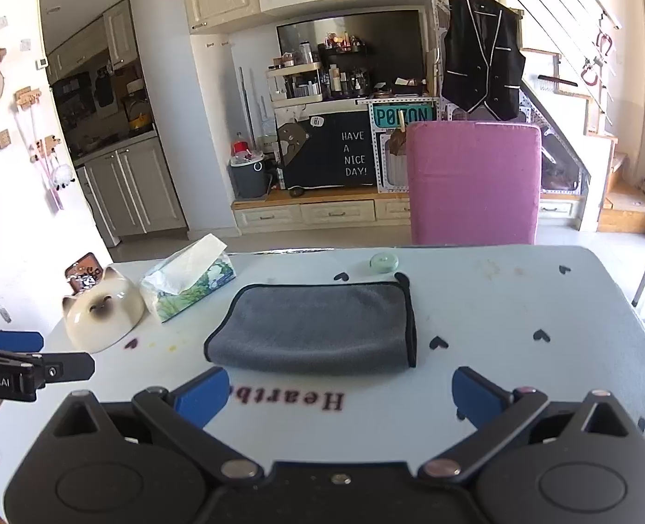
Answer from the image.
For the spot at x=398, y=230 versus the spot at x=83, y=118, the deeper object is the spot at x=83, y=118.
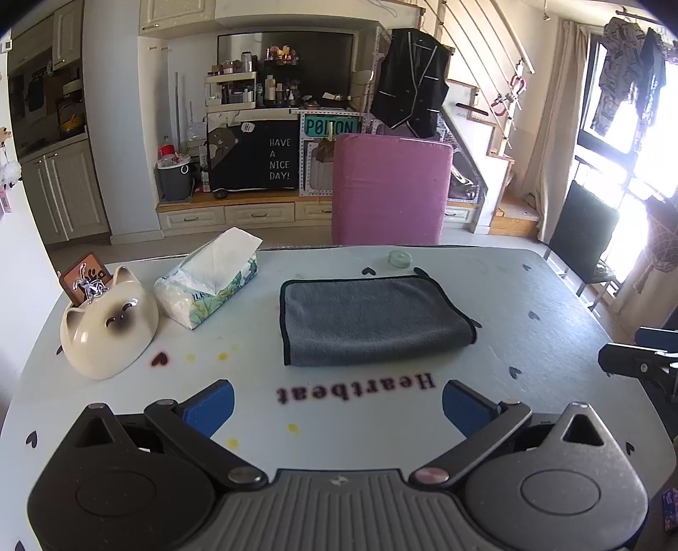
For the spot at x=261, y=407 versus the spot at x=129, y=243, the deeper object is the spot at x=129, y=243.
